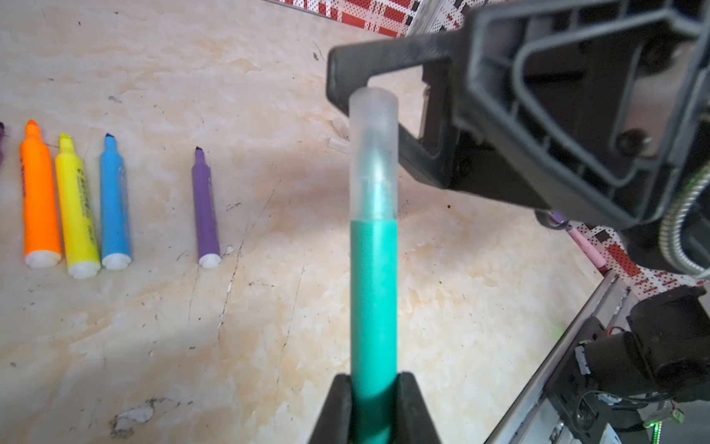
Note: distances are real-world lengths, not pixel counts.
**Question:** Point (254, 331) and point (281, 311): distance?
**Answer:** approximately 2.5 cm

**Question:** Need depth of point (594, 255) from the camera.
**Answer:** approximately 54.4 cm

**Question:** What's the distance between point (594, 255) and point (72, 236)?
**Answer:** approximately 76.1 cm

